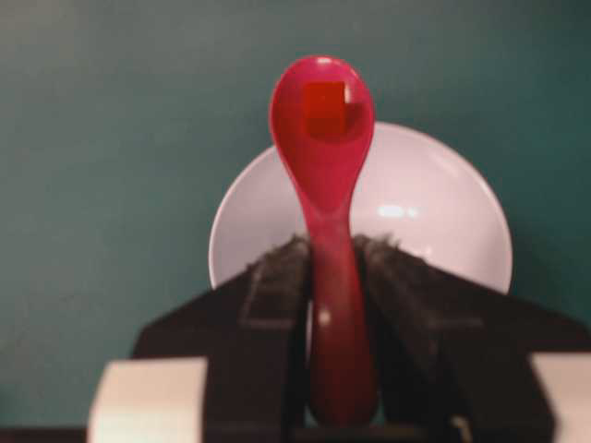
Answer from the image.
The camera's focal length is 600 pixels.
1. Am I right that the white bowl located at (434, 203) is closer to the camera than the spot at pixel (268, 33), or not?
yes
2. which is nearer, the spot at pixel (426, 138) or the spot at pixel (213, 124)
the spot at pixel (426, 138)
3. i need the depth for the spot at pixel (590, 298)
about 0.347 metres
